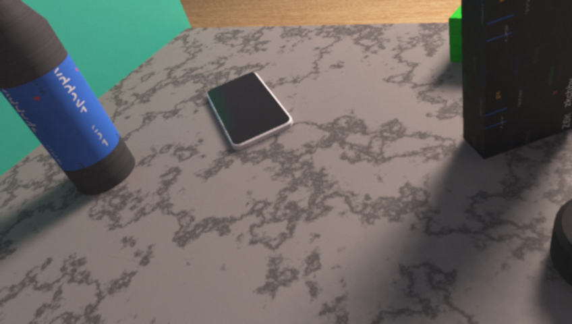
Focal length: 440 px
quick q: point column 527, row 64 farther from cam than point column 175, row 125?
no
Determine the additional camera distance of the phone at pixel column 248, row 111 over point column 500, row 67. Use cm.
around 21.3 cm
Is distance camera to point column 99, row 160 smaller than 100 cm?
yes
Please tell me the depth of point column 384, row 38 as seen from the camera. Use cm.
around 62.3 cm
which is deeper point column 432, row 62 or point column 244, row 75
point column 244, row 75
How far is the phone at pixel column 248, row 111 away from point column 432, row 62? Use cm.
around 23.5 cm
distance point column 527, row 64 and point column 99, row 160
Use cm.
around 43.5 cm
